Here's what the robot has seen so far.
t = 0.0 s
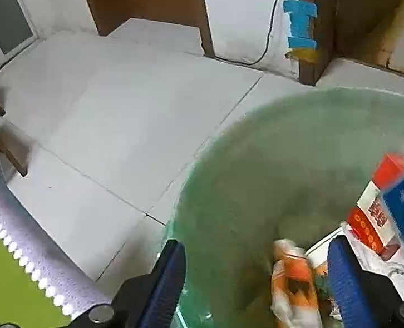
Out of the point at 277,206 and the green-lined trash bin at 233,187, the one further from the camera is the point at 277,206.
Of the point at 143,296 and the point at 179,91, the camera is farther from the point at 179,91.
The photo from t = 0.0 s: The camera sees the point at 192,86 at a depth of 148.0 centimeters.
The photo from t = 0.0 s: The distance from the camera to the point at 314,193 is 31.6 centimeters.
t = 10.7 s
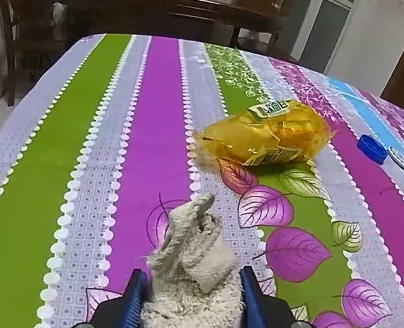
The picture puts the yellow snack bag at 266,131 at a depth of 18.6 centimeters.
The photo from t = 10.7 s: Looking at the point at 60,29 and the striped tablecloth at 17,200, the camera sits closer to the striped tablecloth at 17,200.
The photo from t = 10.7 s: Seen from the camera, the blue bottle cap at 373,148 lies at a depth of 28.0 centimeters.
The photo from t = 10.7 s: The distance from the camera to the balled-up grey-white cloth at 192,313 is 8.9 centimeters.
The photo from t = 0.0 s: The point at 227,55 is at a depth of 152.4 centimeters.
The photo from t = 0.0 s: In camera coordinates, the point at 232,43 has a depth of 144.6 centimeters.
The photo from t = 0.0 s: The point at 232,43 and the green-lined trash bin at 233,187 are 131.2 centimeters apart.
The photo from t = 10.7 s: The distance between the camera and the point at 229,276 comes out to 10.2 centimeters.
